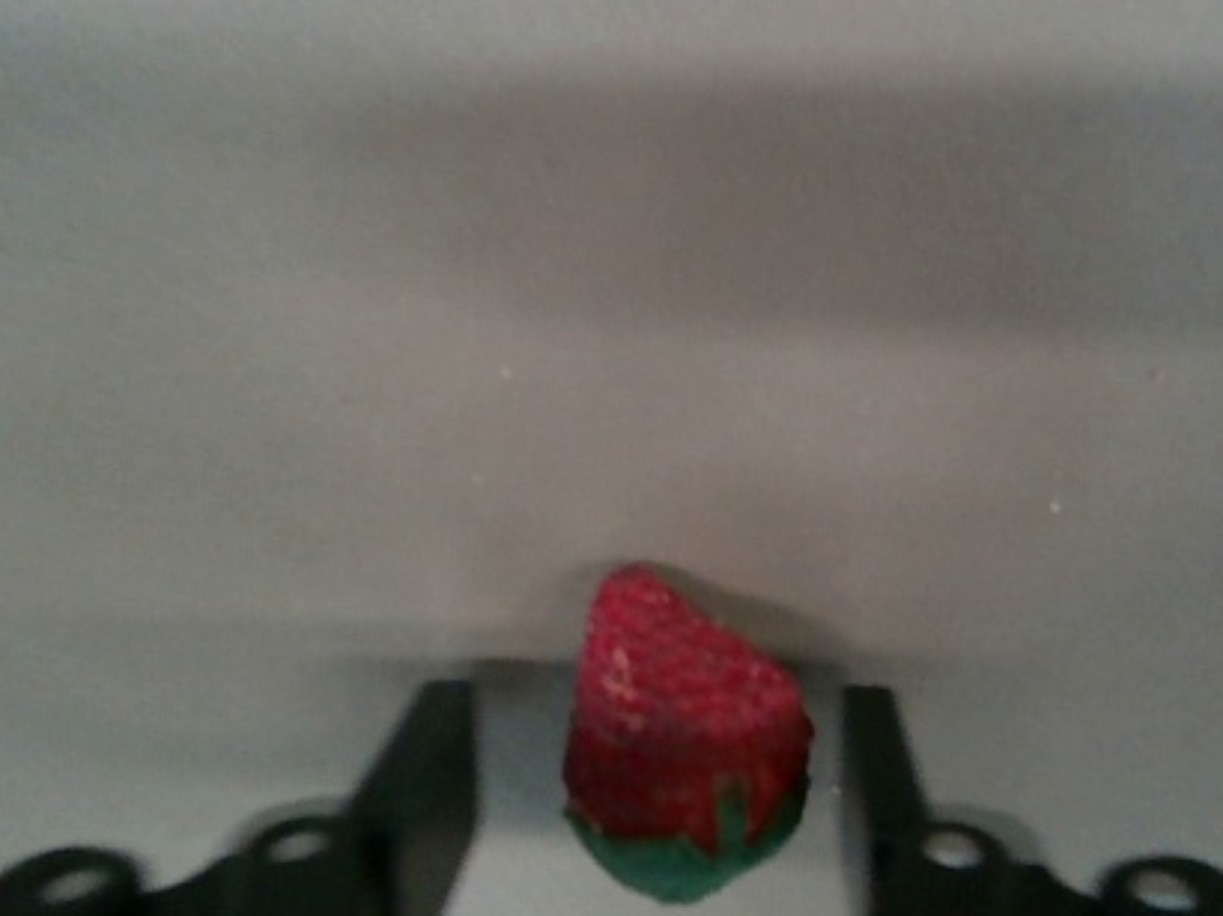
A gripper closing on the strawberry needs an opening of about 2.9 cm.
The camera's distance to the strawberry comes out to 13.7 cm.
